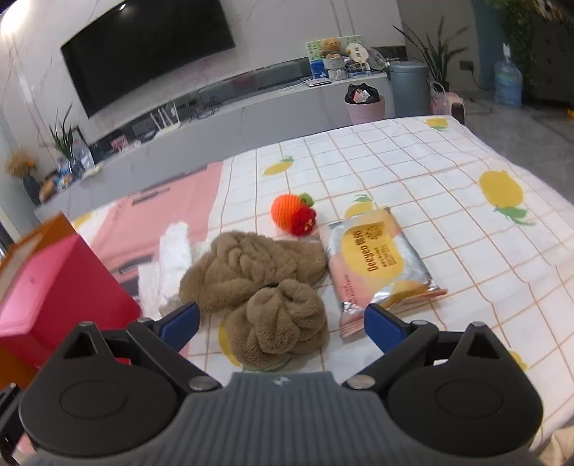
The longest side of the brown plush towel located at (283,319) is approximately 0.07 m.
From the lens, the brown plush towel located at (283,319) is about 0.17 m away.
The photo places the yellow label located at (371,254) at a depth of 0.22 m.
